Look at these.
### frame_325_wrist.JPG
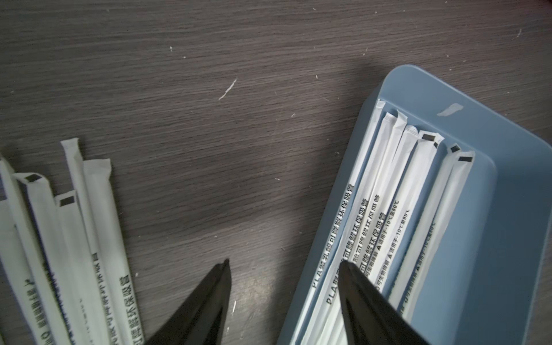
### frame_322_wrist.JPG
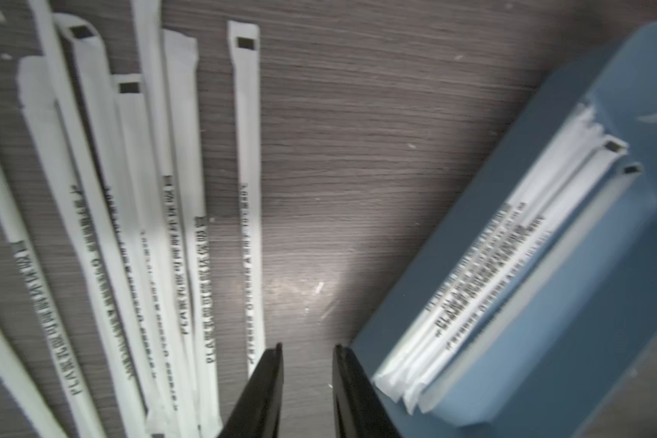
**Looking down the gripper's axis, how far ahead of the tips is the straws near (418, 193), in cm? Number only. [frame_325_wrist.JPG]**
9.2

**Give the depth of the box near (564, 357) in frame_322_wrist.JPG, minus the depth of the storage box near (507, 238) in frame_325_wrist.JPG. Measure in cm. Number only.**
3.3

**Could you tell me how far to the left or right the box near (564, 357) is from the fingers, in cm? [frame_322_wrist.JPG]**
right 22.2

